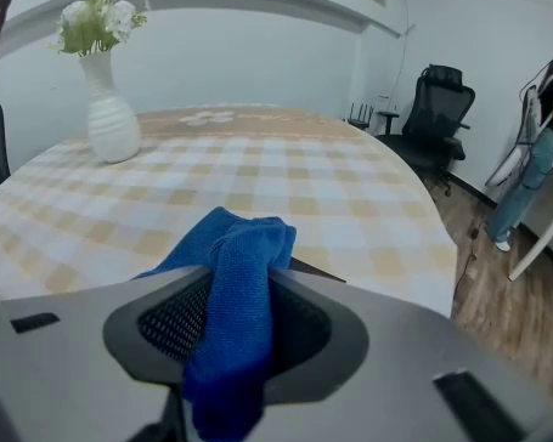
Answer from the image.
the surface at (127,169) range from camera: 232mm
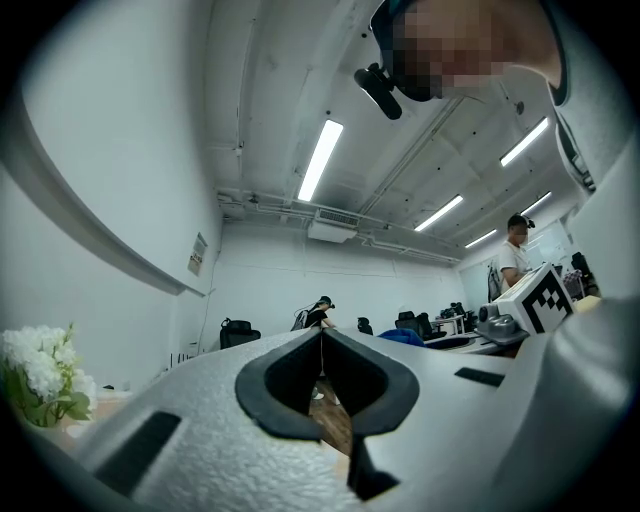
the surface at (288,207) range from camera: 2561mm
